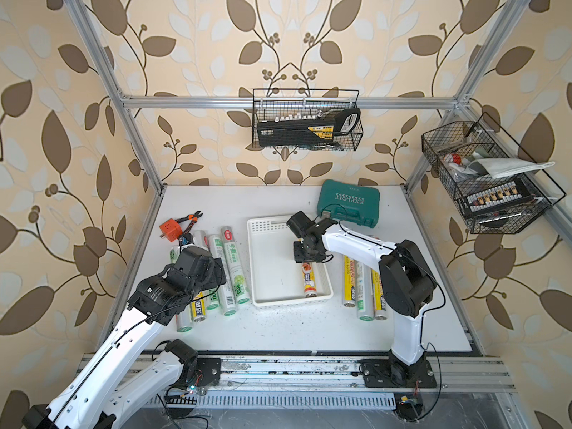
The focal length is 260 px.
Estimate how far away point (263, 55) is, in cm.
82.9
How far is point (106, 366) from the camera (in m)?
0.414
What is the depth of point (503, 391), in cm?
72.9
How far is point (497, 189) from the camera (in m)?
0.692
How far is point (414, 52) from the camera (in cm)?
82.5
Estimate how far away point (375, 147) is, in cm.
109.6
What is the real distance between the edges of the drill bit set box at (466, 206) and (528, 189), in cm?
13.0
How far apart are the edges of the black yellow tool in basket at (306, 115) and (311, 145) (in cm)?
9.3
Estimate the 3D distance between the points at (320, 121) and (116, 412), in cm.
85.4
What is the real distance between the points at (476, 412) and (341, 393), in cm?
35.1
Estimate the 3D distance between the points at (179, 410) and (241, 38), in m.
1.072
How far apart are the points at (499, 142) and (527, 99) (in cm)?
11.9
